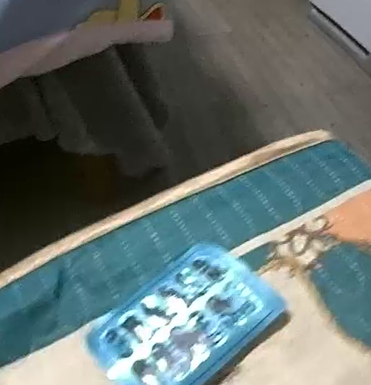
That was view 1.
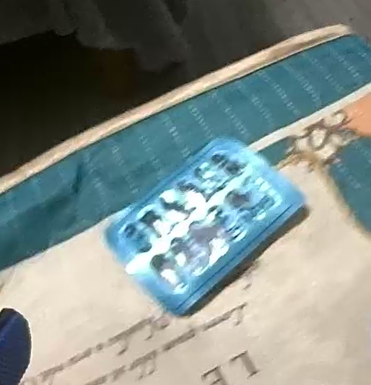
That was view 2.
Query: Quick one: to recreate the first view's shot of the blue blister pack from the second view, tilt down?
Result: No
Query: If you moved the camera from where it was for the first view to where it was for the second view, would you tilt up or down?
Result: Down
